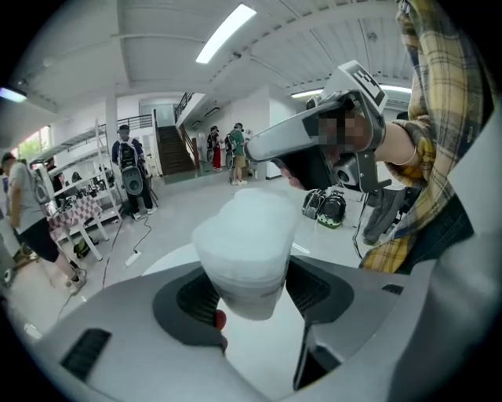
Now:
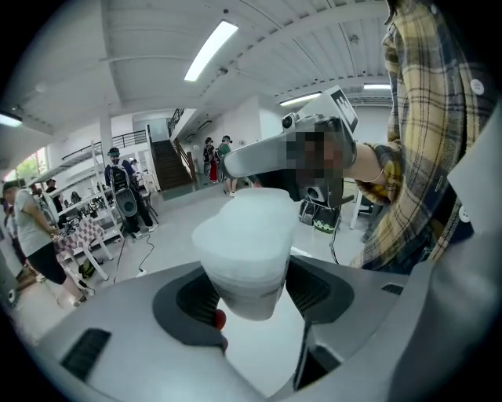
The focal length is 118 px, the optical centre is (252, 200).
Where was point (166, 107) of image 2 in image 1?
[175, 90]
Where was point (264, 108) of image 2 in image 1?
[275, 99]
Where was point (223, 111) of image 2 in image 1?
[232, 98]
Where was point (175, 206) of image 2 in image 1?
[176, 191]
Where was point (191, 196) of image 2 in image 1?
[193, 182]
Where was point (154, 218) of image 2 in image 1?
[154, 201]
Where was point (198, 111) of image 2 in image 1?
[206, 96]
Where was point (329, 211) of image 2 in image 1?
[334, 205]
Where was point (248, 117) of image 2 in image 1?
[257, 106]
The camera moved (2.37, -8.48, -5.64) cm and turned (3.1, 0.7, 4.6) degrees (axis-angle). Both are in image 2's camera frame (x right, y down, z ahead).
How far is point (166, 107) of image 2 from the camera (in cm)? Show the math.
Match in image 1: (175, 90)
Lens distortion: too large to triangulate
Depth ≈ 204.6 cm
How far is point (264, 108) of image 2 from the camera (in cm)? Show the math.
Match in image 1: (275, 99)
Lens distortion: too large to triangulate
Depth ≈ 296.7 cm
